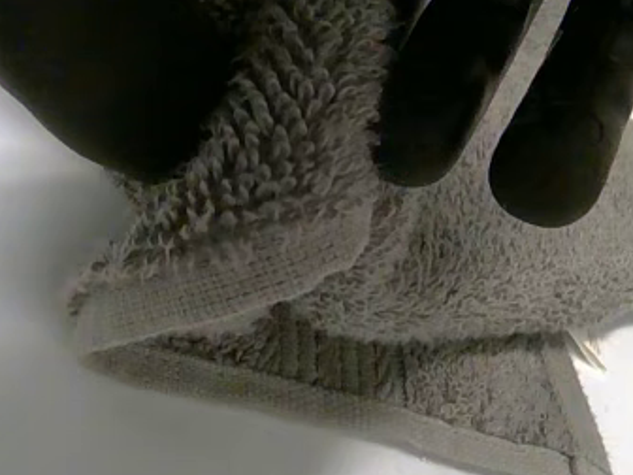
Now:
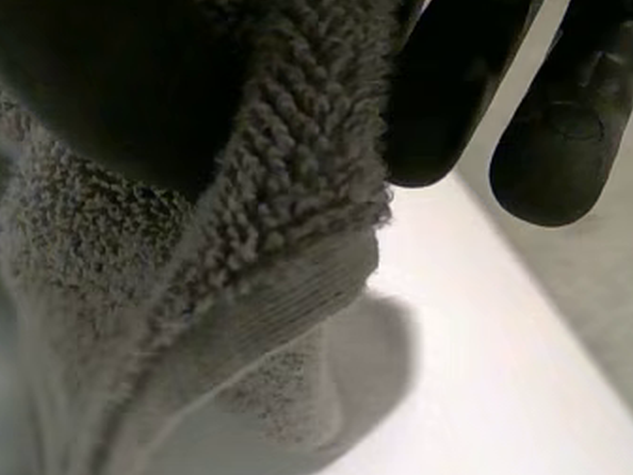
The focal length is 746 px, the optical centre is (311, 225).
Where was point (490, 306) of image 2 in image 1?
out of view
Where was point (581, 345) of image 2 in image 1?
out of view
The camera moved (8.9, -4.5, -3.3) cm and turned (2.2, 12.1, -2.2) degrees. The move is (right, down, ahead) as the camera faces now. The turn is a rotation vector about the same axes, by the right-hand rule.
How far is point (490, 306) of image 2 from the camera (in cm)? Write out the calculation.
In image 1: out of view, so can't triangulate
Depth ≈ 60.2 cm
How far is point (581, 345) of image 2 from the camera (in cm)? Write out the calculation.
In image 1: out of view, so can't triangulate
Depth ≈ 68.5 cm
